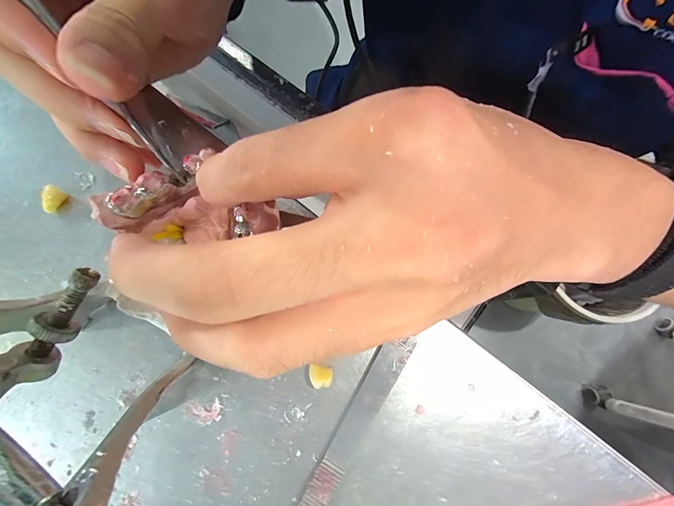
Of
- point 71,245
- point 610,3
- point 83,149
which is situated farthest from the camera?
point 610,3

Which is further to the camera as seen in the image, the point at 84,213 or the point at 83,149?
the point at 84,213

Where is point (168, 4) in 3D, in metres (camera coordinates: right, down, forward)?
(-0.061, -0.089, 0.110)

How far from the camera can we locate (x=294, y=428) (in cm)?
11.8

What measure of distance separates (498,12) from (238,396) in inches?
14.01

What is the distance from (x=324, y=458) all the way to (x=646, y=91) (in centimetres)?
29.3

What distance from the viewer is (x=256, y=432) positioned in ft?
0.39

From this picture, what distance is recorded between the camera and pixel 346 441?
11.4 centimetres

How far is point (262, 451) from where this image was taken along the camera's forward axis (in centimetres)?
11.6

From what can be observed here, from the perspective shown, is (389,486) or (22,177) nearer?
(389,486)

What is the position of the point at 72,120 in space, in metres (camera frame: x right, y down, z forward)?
(-0.092, -0.046, 0.106)

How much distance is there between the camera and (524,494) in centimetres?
11.6

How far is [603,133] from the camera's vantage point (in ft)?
0.75

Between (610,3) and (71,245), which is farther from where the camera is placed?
(610,3)

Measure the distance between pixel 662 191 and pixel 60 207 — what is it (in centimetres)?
24.7

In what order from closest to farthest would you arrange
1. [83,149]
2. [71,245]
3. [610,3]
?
[83,149] < [71,245] < [610,3]

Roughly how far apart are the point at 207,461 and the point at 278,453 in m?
0.03

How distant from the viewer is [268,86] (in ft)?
0.85

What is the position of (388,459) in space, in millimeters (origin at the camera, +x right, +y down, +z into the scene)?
(19, 79, 117)

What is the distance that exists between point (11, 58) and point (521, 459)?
0.23m

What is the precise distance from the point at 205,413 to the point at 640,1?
1.060ft

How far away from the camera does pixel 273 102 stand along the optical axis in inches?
12.36

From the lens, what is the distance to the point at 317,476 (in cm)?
11.1
